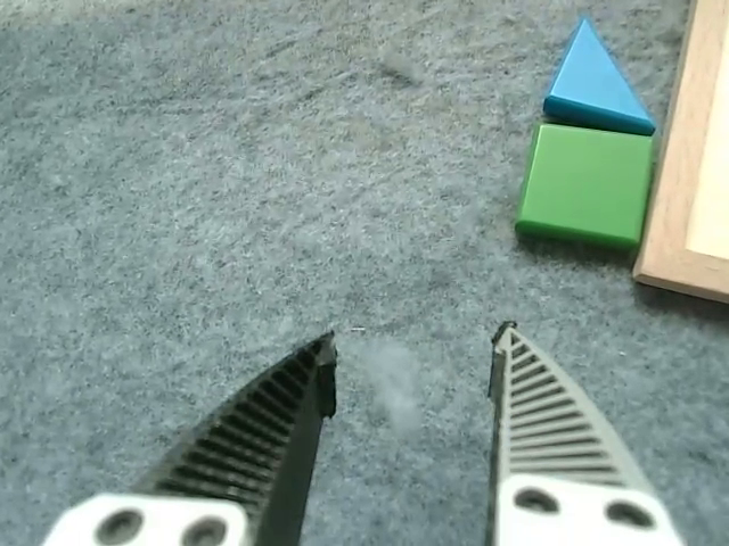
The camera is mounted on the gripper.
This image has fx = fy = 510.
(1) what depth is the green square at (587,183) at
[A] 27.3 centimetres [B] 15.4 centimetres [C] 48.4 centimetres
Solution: [B] 15.4 centimetres
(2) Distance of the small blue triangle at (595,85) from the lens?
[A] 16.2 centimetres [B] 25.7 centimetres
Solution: [A] 16.2 centimetres
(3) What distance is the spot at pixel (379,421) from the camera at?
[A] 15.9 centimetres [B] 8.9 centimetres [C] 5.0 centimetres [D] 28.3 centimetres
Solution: [A] 15.9 centimetres
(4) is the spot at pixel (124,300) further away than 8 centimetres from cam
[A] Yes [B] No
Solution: [A] Yes
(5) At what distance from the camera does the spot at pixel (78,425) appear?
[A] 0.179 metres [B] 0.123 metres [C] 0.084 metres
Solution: [A] 0.179 metres
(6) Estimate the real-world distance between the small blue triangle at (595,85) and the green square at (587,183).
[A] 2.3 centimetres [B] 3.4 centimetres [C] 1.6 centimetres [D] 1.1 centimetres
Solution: [B] 3.4 centimetres
